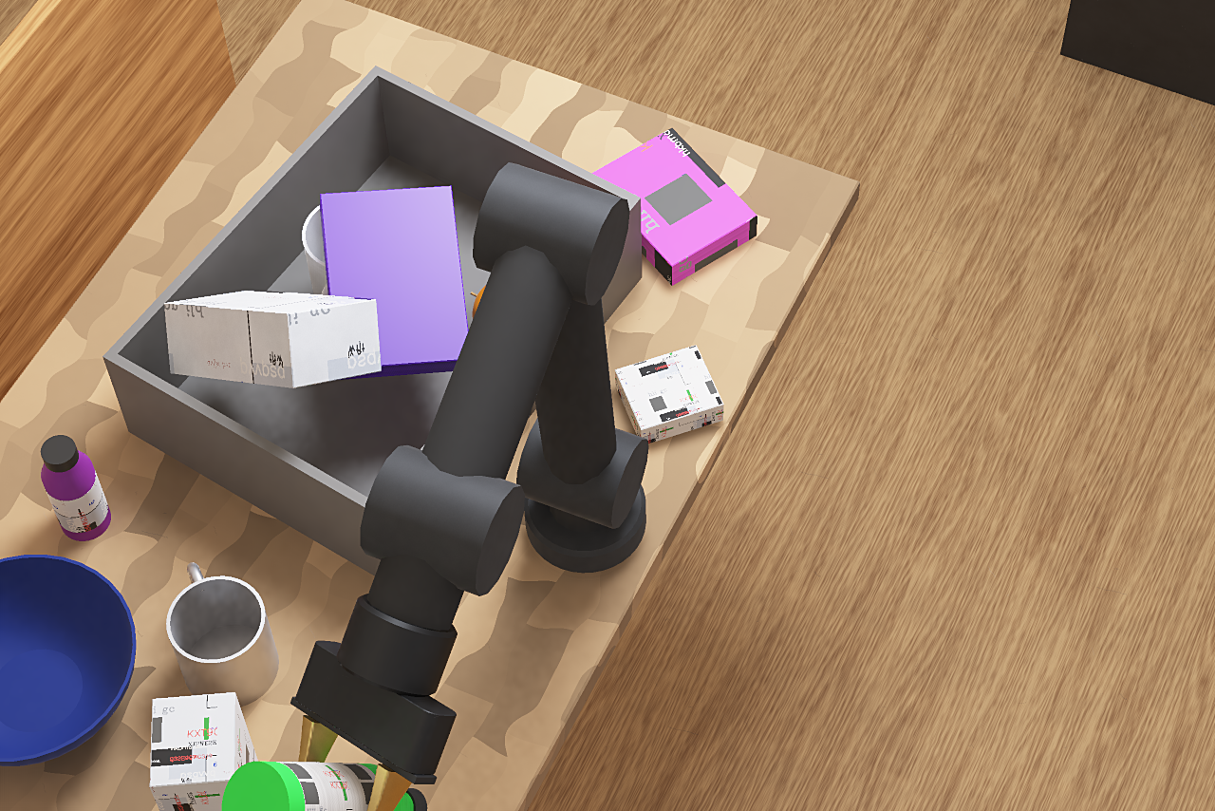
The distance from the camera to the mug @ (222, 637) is seven feet.
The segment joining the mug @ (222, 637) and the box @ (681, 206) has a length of two feet.
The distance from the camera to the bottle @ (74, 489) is seven feet.
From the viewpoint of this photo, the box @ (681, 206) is seven feet away.
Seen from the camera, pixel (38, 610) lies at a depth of seven feet.
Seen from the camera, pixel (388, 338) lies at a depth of seven feet.
